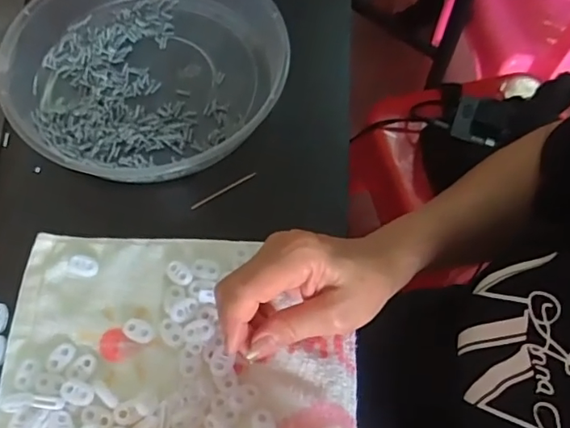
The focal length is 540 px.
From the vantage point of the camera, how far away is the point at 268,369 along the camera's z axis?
363mm

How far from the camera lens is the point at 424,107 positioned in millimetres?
828

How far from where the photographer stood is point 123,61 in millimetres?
493

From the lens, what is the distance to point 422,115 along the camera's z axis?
0.819 meters

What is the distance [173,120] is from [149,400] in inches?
9.16

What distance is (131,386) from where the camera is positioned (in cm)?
35.3

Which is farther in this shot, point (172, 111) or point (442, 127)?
point (442, 127)

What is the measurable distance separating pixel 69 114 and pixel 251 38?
17.7cm

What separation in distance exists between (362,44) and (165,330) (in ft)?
3.685

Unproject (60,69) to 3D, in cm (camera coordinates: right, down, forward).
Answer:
(-20.0, -12.8, 48.8)

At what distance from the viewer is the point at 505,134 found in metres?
0.745

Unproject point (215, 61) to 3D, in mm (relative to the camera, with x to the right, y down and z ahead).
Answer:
(-63, -136, 498)

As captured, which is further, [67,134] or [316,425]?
[67,134]

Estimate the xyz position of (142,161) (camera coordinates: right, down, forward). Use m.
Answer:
(-0.116, -0.042, 0.439)

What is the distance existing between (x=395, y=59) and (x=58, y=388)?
3.755 ft

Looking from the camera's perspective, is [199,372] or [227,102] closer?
[199,372]

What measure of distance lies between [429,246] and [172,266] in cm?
18.5

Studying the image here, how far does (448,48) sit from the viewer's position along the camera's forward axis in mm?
1289

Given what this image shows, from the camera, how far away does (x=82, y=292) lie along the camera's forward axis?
0.385 meters

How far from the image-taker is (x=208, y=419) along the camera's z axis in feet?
1.106

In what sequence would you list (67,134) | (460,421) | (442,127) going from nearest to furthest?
(67,134), (460,421), (442,127)

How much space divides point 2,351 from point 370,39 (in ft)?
3.892

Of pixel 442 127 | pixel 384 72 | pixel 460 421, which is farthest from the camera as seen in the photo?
pixel 384 72
